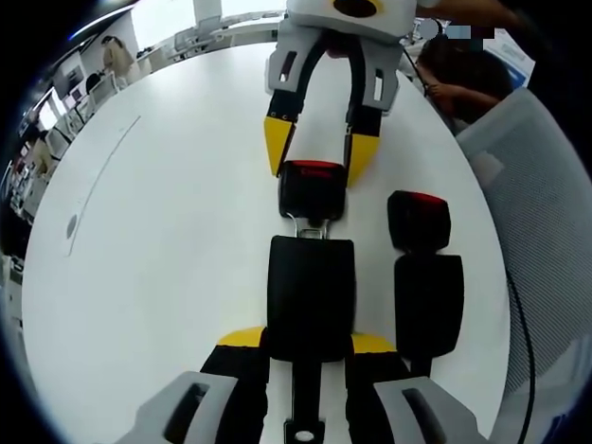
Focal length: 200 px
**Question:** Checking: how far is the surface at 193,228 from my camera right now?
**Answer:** Approximately 15.7 cm.

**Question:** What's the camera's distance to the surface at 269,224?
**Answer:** It's about 15.8 cm away.

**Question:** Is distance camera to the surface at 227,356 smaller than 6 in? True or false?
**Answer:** True.

